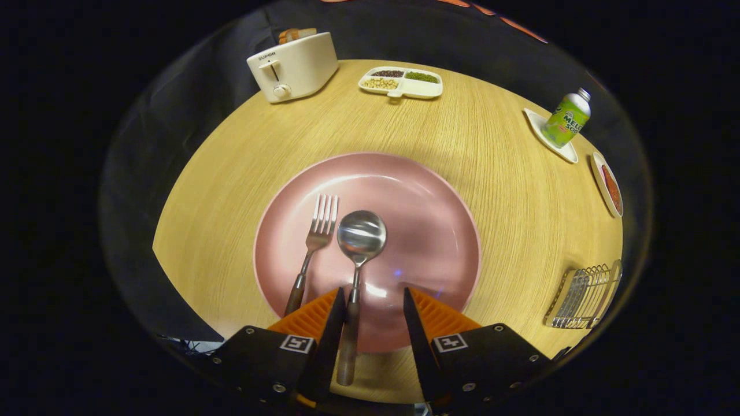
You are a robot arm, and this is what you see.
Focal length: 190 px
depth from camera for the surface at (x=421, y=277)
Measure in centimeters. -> Around 16.6 centimeters.
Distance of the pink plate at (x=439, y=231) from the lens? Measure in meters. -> It's roughly 0.178 meters from the lens.
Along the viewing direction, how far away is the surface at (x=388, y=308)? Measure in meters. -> Around 0.156 meters.
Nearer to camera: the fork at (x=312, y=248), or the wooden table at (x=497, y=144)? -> The closer one is the fork.
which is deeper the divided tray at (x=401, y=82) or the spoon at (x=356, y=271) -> That's the divided tray.
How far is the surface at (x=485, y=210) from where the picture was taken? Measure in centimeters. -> The depth is 19.6 centimeters.
